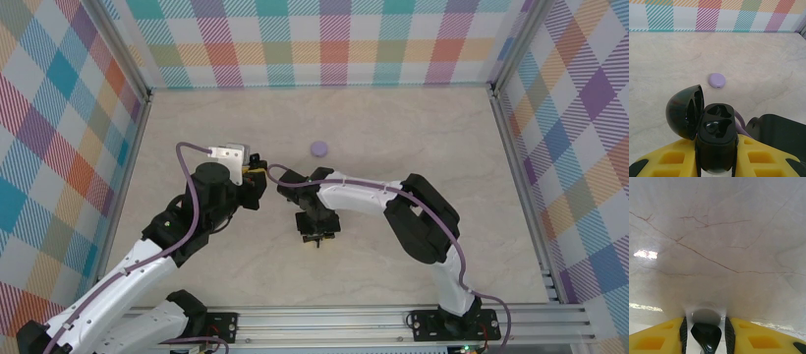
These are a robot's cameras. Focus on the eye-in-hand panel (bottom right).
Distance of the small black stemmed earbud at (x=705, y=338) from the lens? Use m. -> 0.086 meters
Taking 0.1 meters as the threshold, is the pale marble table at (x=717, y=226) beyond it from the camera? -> no
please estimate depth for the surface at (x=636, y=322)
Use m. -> 0.091 meters
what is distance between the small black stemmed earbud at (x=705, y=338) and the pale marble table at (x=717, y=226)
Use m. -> 0.058 meters
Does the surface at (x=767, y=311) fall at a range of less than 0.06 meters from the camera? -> no
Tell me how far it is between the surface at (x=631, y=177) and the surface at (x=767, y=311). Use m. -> 0.086 meters
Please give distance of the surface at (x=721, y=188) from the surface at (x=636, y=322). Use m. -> 0.085 meters
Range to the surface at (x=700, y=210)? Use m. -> 0.062 meters
